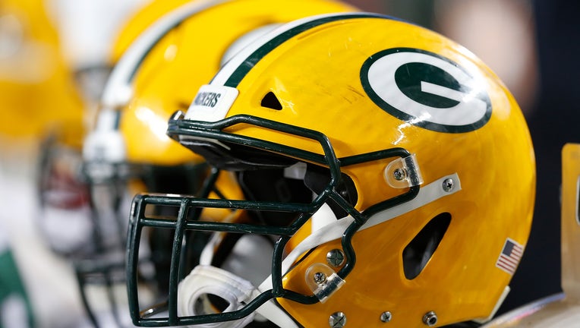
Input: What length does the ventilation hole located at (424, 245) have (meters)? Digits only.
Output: 0.051
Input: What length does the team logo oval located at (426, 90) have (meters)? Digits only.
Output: 0.088
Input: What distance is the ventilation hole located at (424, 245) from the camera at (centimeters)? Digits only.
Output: 71.0
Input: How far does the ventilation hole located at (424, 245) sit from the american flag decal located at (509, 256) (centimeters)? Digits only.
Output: 5.8
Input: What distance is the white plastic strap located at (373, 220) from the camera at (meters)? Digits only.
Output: 0.665
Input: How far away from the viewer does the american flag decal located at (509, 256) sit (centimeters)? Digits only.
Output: 71.1
